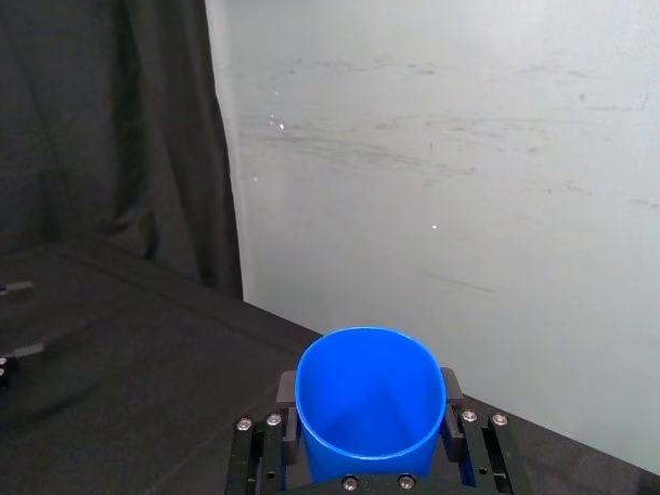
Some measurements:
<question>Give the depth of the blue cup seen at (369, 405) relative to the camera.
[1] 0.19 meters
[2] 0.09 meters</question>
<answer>[1] 0.19 meters</answer>
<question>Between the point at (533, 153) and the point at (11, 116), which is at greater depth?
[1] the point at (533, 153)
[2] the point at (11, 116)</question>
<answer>[2] the point at (11, 116)</answer>
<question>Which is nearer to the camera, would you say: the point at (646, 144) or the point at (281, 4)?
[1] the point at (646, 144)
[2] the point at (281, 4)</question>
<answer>[1] the point at (646, 144)</answer>
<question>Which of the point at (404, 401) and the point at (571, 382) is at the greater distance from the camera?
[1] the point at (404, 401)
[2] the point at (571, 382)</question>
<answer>[2] the point at (571, 382)</answer>
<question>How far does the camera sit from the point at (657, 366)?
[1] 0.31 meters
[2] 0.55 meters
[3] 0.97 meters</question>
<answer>[2] 0.55 meters</answer>
